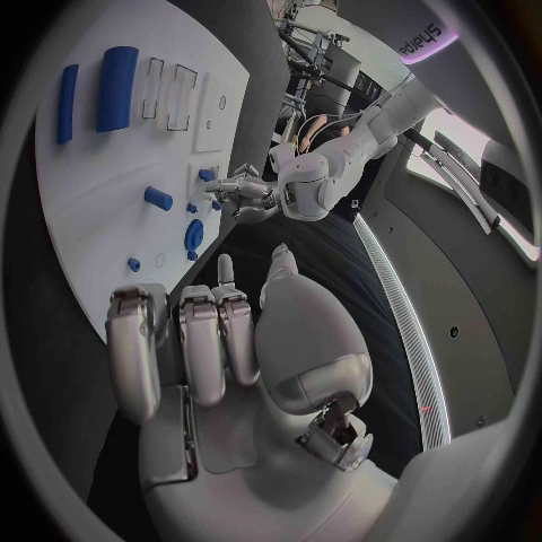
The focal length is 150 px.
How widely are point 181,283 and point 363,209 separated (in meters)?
3.511

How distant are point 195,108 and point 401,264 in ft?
7.104

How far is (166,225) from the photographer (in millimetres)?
200

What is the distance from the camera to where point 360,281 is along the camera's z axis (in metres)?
1.462

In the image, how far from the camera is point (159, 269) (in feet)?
0.727

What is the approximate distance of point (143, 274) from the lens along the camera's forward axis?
0.181 metres

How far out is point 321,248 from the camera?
1506 mm

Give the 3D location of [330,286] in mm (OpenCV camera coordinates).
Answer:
(515, 103, 1168)

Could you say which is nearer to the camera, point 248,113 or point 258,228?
point 248,113

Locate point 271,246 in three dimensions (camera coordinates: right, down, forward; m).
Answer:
(0.039, -0.147, 1.172)

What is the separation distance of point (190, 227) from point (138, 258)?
12.9 cm

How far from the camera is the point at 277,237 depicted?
4.209ft

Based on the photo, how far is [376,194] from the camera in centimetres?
239.9

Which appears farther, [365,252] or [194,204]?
[365,252]

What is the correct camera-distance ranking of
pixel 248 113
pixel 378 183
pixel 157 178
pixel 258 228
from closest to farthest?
1. pixel 157 178
2. pixel 248 113
3. pixel 258 228
4. pixel 378 183

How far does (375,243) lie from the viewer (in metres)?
2.040

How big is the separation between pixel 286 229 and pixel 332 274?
552 mm

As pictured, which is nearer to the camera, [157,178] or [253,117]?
[157,178]

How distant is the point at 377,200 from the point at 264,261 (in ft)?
8.762

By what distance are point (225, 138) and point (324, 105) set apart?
156.3cm

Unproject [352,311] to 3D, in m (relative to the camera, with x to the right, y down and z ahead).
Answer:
(0.687, 0.260, 1.086)

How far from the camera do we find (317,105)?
1173mm

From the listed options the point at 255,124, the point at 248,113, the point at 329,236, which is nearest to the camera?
the point at 248,113
